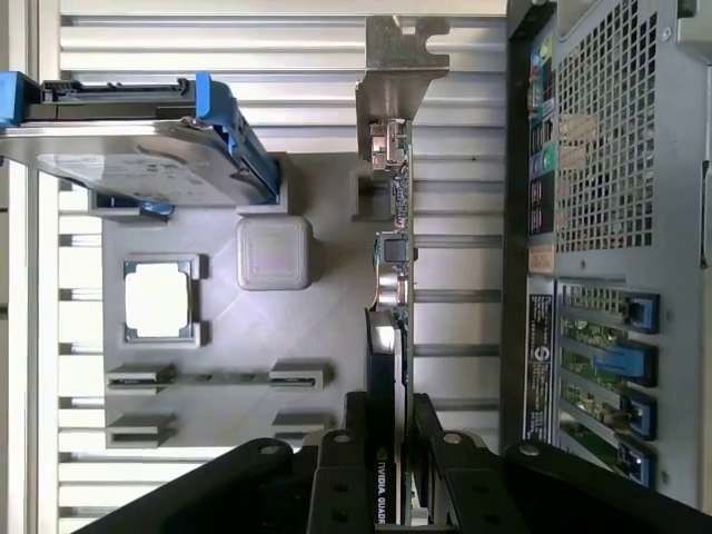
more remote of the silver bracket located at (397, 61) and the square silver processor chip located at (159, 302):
The square silver processor chip
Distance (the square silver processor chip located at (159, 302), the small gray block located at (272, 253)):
16.1 cm
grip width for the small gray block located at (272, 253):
2.8 cm
